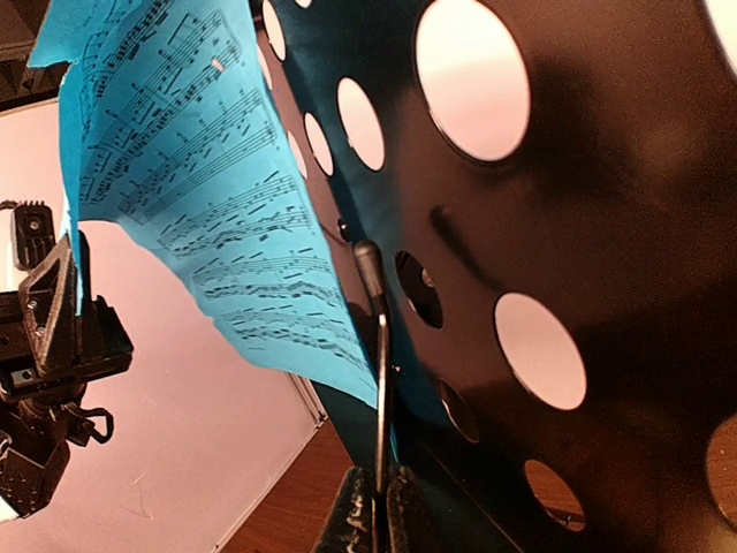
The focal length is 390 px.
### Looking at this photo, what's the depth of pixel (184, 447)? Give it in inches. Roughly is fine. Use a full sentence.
In camera coordinates, pixel (184, 447) has a depth of 27 inches.

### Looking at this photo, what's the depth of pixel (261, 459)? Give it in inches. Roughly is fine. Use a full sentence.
In camera coordinates, pixel (261, 459) has a depth of 33 inches.

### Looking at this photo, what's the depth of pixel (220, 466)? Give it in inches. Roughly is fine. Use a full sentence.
In camera coordinates, pixel (220, 466) has a depth of 29 inches.

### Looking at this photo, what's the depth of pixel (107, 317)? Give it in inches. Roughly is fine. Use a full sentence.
In camera coordinates, pixel (107, 317) has a depth of 9 inches.

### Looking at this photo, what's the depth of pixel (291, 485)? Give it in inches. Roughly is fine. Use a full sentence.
In camera coordinates, pixel (291, 485) has a depth of 30 inches.

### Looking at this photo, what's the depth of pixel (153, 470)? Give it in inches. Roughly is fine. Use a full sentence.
In camera coordinates, pixel (153, 470) has a depth of 24 inches.

